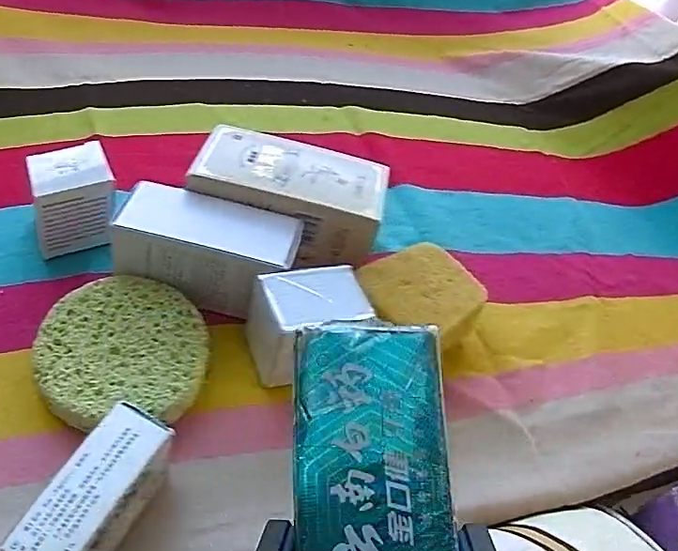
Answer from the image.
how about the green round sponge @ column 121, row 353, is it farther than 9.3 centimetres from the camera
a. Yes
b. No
a. Yes
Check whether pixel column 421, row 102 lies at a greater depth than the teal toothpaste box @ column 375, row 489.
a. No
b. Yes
b. Yes
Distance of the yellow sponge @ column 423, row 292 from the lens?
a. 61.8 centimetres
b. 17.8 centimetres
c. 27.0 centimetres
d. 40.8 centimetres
c. 27.0 centimetres
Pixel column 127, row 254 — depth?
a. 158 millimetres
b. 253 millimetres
b. 253 millimetres
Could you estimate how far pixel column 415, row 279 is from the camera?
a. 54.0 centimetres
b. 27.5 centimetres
b. 27.5 centimetres
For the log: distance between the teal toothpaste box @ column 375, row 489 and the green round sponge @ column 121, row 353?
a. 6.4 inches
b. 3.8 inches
a. 6.4 inches
